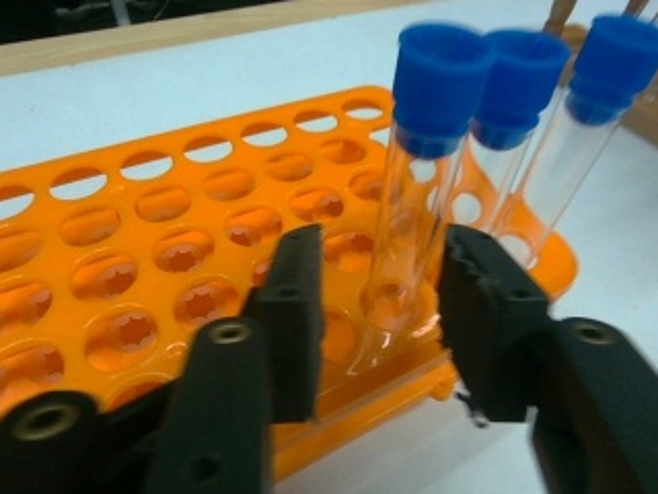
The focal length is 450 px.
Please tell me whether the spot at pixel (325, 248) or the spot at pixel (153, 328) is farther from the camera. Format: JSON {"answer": "spot at pixel (325, 248)"}
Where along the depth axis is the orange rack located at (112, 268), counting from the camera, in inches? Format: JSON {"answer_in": 5.2}
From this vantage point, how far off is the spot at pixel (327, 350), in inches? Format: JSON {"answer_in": 4.6}
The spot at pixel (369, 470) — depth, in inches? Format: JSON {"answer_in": 5.5}
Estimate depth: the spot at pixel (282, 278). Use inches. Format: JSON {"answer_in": 3.2}
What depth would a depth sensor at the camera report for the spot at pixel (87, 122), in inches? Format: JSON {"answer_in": 10.2}
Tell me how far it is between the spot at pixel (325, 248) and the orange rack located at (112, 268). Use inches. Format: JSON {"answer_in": 2.5}
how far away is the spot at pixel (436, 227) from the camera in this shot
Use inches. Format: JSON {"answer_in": 3.4}
